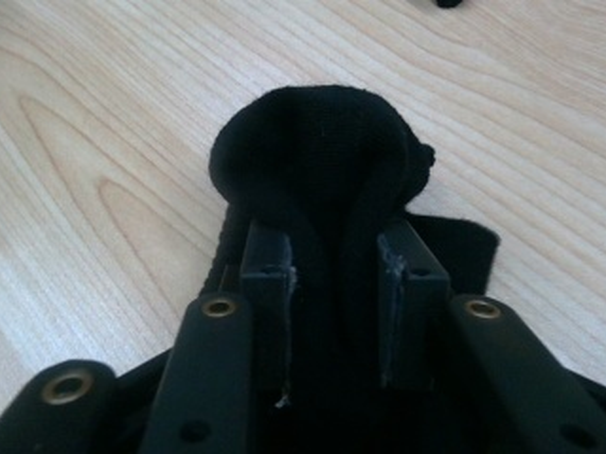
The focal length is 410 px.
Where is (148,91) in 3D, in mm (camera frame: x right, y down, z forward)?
(-55, -48, 144)

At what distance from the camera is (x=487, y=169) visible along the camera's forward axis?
0.134 m

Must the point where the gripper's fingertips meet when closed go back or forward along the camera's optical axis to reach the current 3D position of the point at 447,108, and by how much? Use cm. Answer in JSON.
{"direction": "forward", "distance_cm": 3.1}

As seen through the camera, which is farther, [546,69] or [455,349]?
[546,69]

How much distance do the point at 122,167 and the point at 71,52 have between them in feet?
0.194

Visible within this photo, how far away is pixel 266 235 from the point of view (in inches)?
3.45

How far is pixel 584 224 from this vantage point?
12.7 centimetres

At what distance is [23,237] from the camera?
0.120 meters

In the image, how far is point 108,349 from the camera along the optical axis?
0.108 meters

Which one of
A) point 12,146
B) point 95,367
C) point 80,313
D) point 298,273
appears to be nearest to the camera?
point 95,367

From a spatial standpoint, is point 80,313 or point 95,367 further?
point 80,313

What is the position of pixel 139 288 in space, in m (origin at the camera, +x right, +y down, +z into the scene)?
(-0.046, 0.017, 0.115)

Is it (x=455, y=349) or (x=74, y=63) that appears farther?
(x=74, y=63)

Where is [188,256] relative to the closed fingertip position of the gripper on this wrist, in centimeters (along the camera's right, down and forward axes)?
(-3.7, 0.2, 0.6)

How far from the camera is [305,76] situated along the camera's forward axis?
0.487ft

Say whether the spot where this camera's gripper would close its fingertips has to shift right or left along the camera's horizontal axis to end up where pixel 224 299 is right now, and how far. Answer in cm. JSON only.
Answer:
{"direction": "left", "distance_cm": 1.8}

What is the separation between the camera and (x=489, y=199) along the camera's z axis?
0.425ft

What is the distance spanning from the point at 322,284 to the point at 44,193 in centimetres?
9.9

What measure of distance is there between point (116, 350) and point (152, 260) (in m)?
0.026

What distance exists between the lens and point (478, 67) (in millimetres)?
152

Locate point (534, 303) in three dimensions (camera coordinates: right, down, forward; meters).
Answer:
(0.064, 0.021, 0.116)

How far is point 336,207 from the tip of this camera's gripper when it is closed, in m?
0.021

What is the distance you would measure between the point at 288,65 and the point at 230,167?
0.237ft

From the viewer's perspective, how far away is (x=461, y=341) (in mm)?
63

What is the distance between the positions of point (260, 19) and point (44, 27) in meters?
0.085

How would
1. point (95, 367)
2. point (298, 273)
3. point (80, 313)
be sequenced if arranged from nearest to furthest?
point (95, 367), point (298, 273), point (80, 313)
